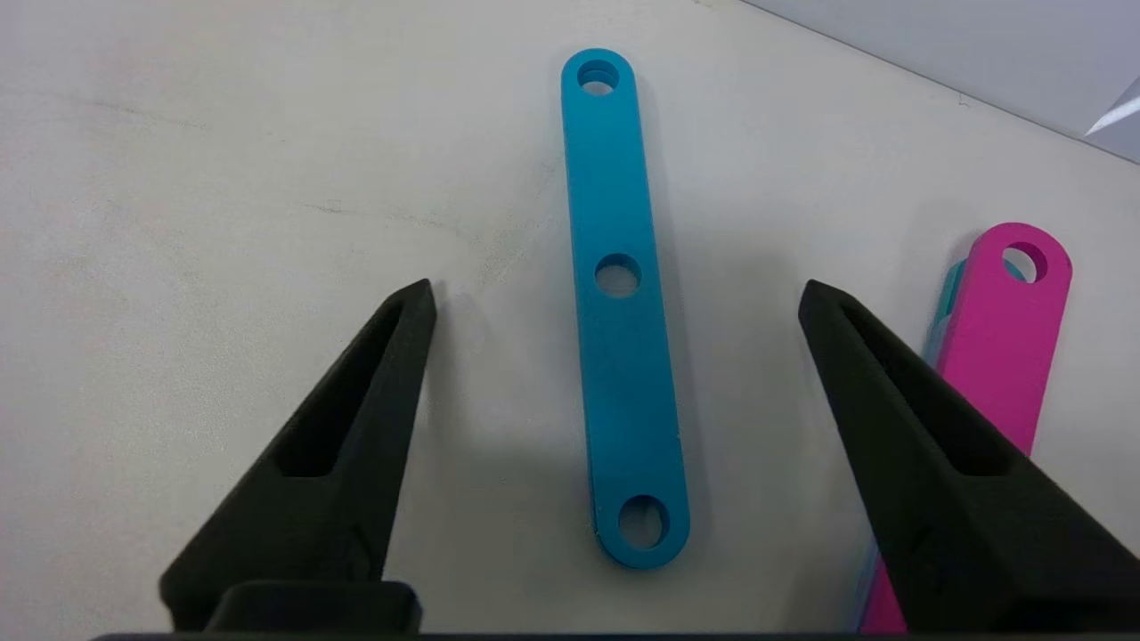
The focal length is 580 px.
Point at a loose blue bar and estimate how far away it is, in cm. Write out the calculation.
Position in the image: (624, 356)
Endpoints: (597, 49), (646, 569)
Span in pixels = √((646 − 597)² + (569 − 49)²) = 522 px
Actual span ≈ 11.6 cm
Depth = focal length × actual span ÷ span in pixels = 580 × 11.6 ÷ 522 = 12.9 cm
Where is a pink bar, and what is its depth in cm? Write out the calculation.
Position in the image: (997, 356)
Endpoints: (950, 321), (1055, 346)
Span in pixels = √((1055 − 950)² + (346 − 321)²) = 108 px
Actual span ≈ 2.1 cm
Depth = focal length × actual span ÷ span in pixels = 580 × 2.1 ÷ 108 = 11.3 cm
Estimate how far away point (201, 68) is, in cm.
14.1
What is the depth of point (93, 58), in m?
0.140
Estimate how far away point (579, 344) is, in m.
0.121
